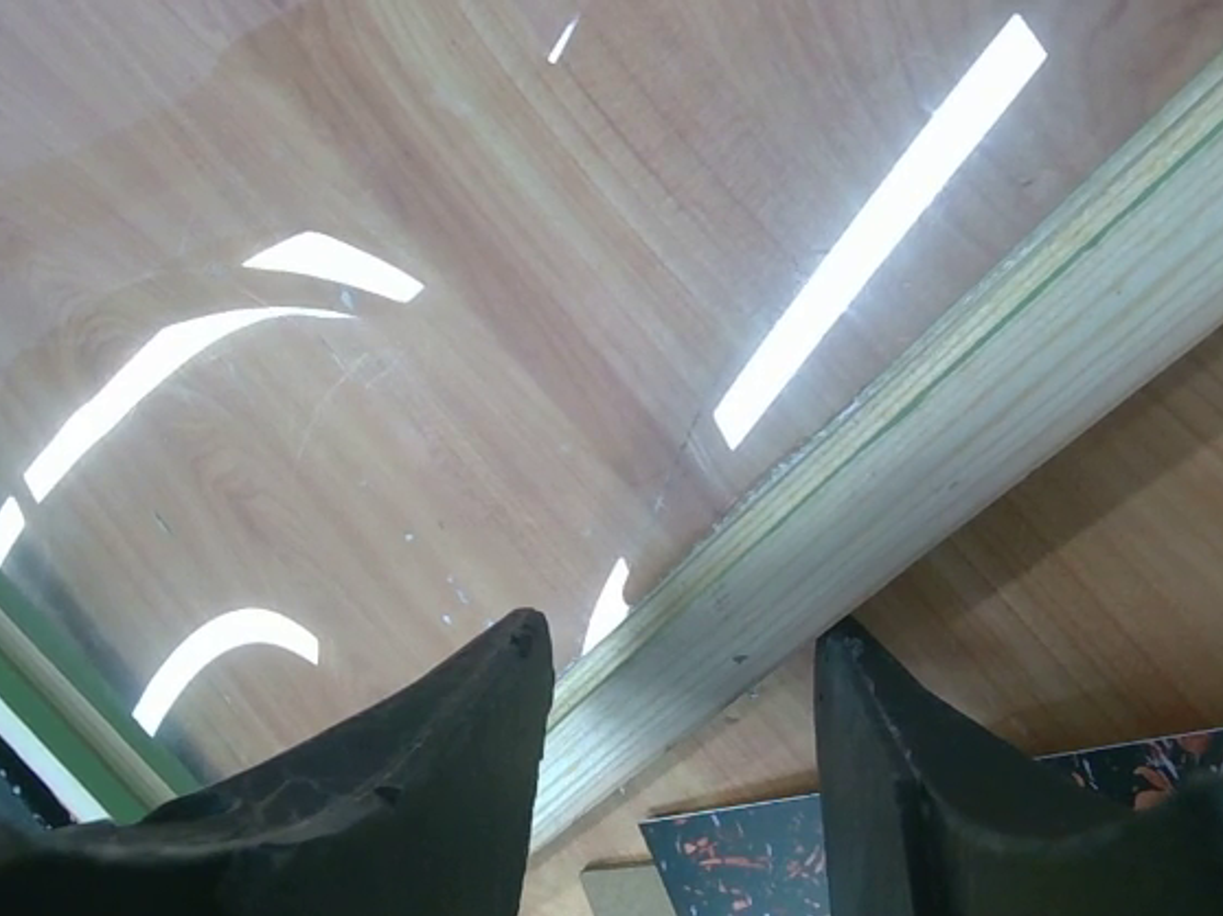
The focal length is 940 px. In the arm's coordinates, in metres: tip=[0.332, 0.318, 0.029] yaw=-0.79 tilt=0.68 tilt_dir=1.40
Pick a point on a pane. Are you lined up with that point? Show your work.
Pane: at (294, 290)
Spot straight below the gripper: (672, 631)
Offset right in the image ≈ -0.085 m
Offset up in the image ≈ 0.049 m
Image right, in the arm's axes = (cos(yaw), sin(yaw)) = (cos(-0.79), sin(-0.79)) = (0.704, -0.710)
Image up, in the arm's axes = (-sin(yaw), cos(yaw)) = (0.710, 0.704)
Move = offset right × image right + offset up × image up = -0.085 × (0.704, -0.710) + 0.049 × (0.710, 0.704) = (-0.025, 0.095) m
Goal = tip + move = (0.332, 0.318) + (-0.025, 0.095) = (0.307, 0.413) m
Distance to move = √((-0.025)² + 0.095²) = 0.098 m
Lined up (within 0.02 m)? 0.098 ≥ 0.02, so no
